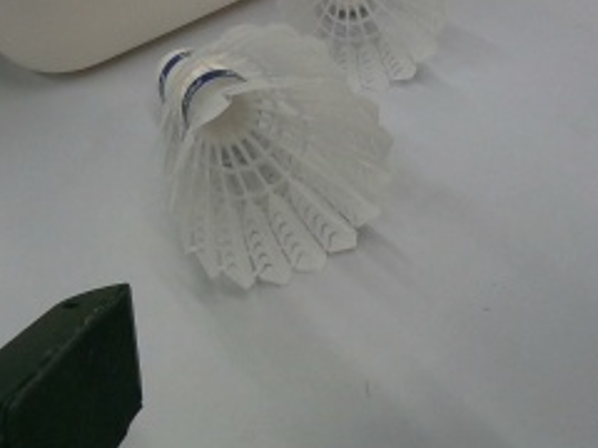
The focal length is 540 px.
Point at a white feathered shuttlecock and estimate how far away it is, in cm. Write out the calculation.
Pixel: (277, 222)
Edge pixels: (261, 28), (293, 270)
Apparent span = √((293 − 261)² + (270 − 28)²) = 244 px
Actual span ≈ 7.4 cm
Distance = focal length × actual span / apparent span = 540 × 7.4 / 244 = 16.4 cm
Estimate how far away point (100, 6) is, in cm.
21.6
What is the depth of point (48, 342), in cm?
7.5
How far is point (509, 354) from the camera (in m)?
0.15
